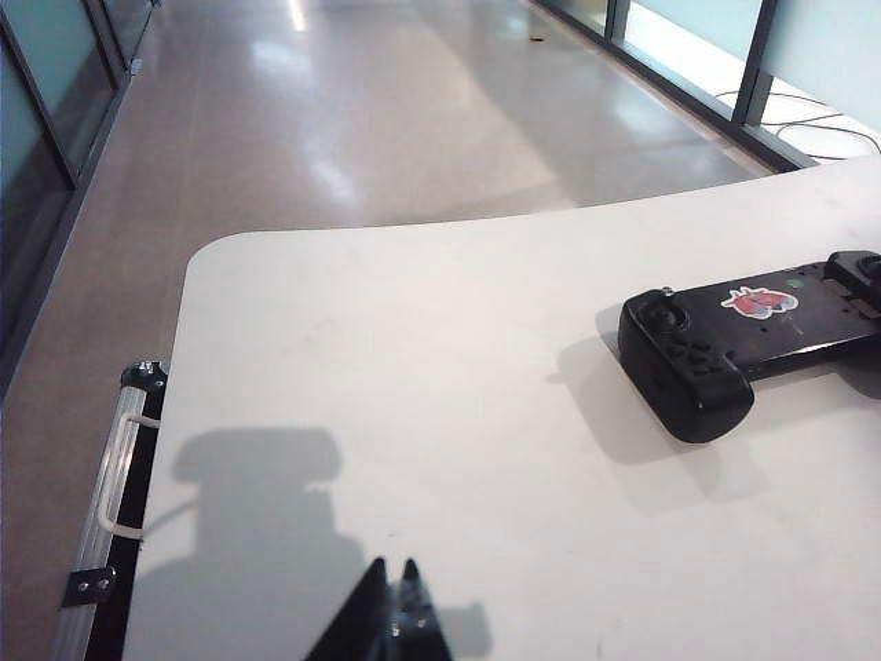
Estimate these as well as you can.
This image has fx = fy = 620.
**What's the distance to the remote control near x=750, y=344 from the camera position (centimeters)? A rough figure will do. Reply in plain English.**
Its depth is about 40 cm.

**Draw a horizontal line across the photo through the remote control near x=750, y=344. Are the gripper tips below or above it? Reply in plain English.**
In the photo, the gripper tips are below the remote control near x=750, y=344.

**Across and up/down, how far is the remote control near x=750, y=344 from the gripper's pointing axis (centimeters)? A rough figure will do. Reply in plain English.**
You'd move 20 cm to the right and 12 cm down.

